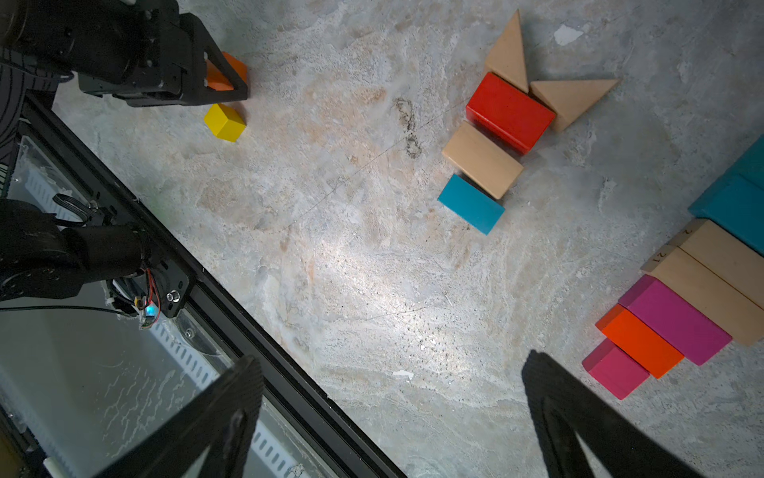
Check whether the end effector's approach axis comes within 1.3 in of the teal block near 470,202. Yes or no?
No.

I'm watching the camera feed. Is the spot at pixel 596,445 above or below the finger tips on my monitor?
Below.

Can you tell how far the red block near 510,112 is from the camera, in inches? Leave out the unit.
8.1

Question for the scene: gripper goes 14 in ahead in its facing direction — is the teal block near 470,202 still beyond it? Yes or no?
No.

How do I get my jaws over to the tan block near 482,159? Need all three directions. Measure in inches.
2.9 right, 1.7 up and 6.1 forward

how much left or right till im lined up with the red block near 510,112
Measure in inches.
3.6 right

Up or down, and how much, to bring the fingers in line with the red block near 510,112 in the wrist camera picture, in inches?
2.9 up

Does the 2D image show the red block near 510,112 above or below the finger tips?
Above.

